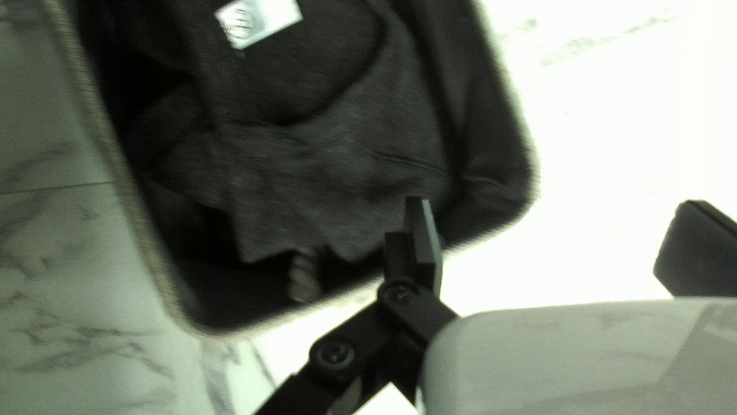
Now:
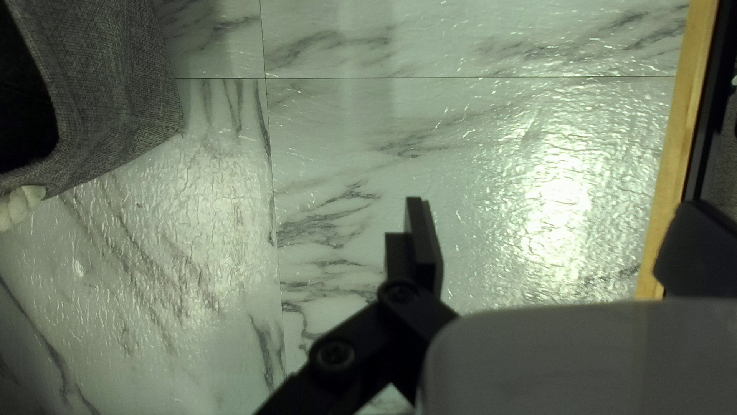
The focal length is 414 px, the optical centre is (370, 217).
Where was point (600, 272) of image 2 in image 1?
out of view
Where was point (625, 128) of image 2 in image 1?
out of view
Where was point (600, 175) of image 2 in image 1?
out of view
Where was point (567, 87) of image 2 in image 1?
out of view
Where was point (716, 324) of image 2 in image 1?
on the gripper
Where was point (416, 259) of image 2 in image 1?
on the gripper
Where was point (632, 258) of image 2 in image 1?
out of view
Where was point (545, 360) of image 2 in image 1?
on the gripper
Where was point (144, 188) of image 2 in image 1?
hidden
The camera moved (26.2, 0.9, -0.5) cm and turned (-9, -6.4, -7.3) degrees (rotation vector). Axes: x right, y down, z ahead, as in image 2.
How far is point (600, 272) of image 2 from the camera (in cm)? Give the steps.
In image 1: out of view, so can't triangulate
Estimated depth ≈ 35.4 cm
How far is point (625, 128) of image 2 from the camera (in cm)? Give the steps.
In image 1: out of view, so can't triangulate
Estimated depth ≈ 32.1 cm
